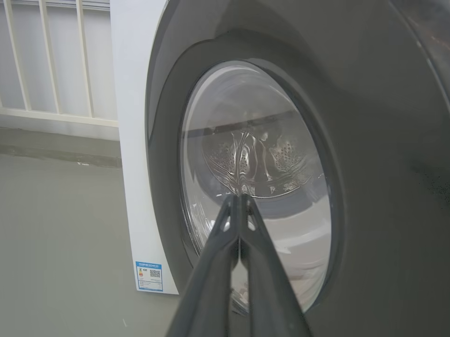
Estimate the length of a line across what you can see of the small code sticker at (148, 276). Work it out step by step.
Actual span ≈ 6.7 cm
Edge pixels: (137, 276), (161, 276)
Span in the image = 161 − 137 = 24 px
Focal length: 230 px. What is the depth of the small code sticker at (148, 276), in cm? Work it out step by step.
Depth = focal length × actual span / span in the image = 230 × 6.7 / 24 = 64.2 cm
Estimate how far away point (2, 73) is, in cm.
100.1
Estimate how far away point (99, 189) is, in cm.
104.5
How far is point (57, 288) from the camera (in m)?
0.628
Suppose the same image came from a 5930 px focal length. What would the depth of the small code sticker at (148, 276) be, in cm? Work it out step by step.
Depth = focal length × actual span / span in the image = 5930 × 6.7 / 24 = 1655.5 cm
